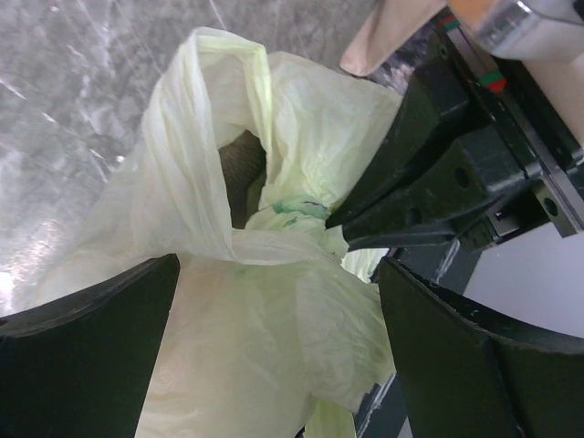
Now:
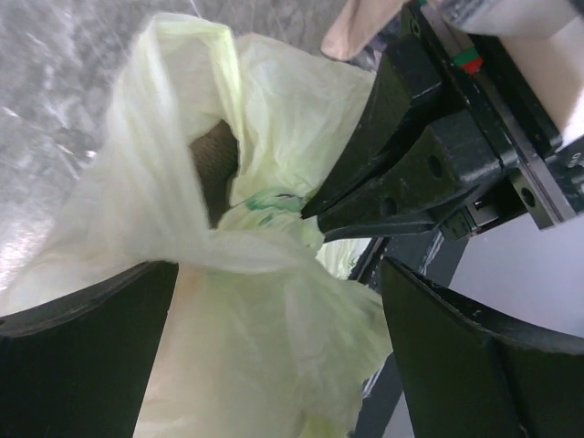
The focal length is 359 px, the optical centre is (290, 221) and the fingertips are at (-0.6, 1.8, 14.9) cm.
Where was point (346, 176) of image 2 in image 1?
[372, 187]
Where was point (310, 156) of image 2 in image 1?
[336, 168]
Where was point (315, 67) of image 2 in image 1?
[341, 84]
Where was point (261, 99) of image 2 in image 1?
[291, 114]
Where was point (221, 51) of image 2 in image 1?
[255, 68]
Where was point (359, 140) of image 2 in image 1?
[385, 153]
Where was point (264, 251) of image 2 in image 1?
[280, 246]
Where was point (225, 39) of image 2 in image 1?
[260, 57]
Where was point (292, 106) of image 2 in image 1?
[320, 121]
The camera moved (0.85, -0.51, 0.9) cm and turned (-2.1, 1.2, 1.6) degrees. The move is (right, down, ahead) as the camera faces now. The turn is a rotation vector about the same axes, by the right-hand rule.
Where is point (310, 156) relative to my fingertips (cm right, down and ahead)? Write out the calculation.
Match in image 1: (336, 168)
Lens distortion: small
With the camera's turn undone = (336, 168) rotated by (2.1, -1.2, -1.6) degrees = (327, 153)
Parallax in x = 327 − 310 = 17 px
Pixels from centre = 327 − 290 = 37 px
Depth = (focal length × move right − pixels from centre × move ahead) / parallax = (359 × 0.85 − 37 × 0.9) / 17 = (305.15 − 33.3) / 17 = 271.85 / 17 = 16.0 cm
Right of the camera = (x − centre x) × depth / focal length = (310 − 290) × 16.0 / 359 = 0.9 cm
Down from the camera = (y − centre y) × depth / focal length = (156 − 221) × 16.0 / 359 = -2.9 cm
From the fingertips = (right, down, depth) − fingertips = (0.9, -2.9, 16.0) − (-0.6, 1.8, 14.9) = (1.5, -4.7, 1.1) cm
Between the fingers? no
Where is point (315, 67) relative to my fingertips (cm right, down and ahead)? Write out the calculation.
Match in image 1: (341, 84)
Lens distortion: small
With the camera's turn undone = (341, 84) rotated by (2.1, -1.2, -1.6) degrees = (330, 68)
Parallax in x = 330 − 315 = 15 px
Pixels from centre = 330 − 290 = 40 px
Depth = (focal length × move right − pixels from centre × move ahead) / parallax = (359 × 0.85 − 40 × 0.9) / 15 = (305.15 − 36) / 15 = 269.15 / 15 = 17.9 cm
Right of the camera = (x − centre x) × depth / focal length = (315 − 290) × 17.9 / 359 = 1.2 cm
Down from the camera = (y − centre y) × depth / focal length = (67 − 221) × 17.9 / 359 = -7.7 cm
From the fingertips = (right, down, depth) − fingertips = (1.2, -7.7, 17.9) − (-0.6, 1.8, 14.9) = (1.8, -9.5, 3.0) cm
Between the fingers? no
